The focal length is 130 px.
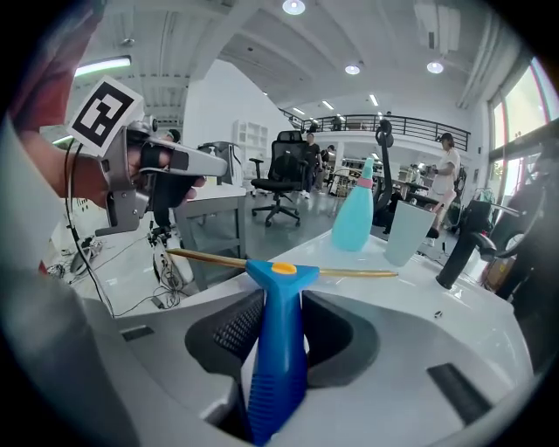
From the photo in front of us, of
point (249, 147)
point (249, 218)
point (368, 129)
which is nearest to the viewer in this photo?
point (249, 218)

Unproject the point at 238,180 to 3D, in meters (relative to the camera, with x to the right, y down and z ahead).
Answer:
(-0.897, -0.907, 2.437)

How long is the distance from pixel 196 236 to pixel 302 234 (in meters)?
1.015

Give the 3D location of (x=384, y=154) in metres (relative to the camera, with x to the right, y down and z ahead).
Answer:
(0.772, -0.547, 0.790)

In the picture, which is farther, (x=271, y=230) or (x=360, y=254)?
(x=271, y=230)

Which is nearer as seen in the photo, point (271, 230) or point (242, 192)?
point (242, 192)

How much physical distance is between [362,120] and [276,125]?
13.535ft

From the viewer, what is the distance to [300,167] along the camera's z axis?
62.23 inches

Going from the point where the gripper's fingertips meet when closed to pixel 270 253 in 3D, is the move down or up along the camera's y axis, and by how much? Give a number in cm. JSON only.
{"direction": "down", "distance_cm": 17.1}

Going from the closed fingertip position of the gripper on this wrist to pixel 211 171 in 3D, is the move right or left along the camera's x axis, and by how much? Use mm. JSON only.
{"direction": "left", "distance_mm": 80}

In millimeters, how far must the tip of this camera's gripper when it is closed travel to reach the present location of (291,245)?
1106

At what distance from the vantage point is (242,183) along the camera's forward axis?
8.927 feet

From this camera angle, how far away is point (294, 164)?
1599 mm

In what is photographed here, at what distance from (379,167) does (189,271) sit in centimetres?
679.2

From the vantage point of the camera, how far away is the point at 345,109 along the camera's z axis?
4.683m

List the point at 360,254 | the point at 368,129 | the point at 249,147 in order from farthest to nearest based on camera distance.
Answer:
1. the point at 368,129
2. the point at 249,147
3. the point at 360,254

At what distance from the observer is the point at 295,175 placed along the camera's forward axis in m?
1.613

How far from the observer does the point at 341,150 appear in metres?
5.247

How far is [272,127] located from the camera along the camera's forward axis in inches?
141.57

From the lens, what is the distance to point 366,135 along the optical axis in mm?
4282

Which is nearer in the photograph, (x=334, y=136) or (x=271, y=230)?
(x=271, y=230)

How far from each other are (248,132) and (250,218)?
2928mm

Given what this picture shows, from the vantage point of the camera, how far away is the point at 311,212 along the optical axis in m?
2.171

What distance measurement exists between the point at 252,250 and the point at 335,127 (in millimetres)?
7204

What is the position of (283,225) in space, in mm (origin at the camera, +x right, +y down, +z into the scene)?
(-3, -8, 1587)

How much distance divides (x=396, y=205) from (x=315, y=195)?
115.19 inches

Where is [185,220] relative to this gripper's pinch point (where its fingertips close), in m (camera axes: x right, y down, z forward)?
(-0.499, -0.084, 0.483)
